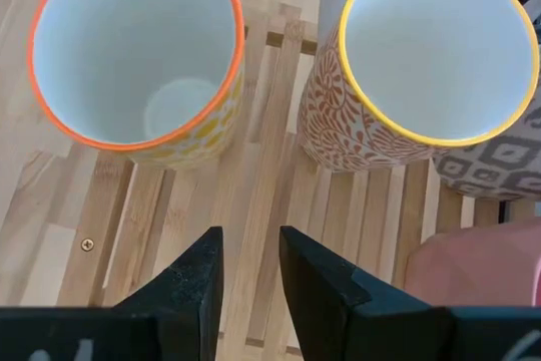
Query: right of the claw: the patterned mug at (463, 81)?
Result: Yes.
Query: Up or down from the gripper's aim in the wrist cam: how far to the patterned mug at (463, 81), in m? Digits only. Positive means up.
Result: +0.046
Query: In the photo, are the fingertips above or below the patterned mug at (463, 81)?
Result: Below.
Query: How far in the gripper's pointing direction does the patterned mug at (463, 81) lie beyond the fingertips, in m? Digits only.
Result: 0.061
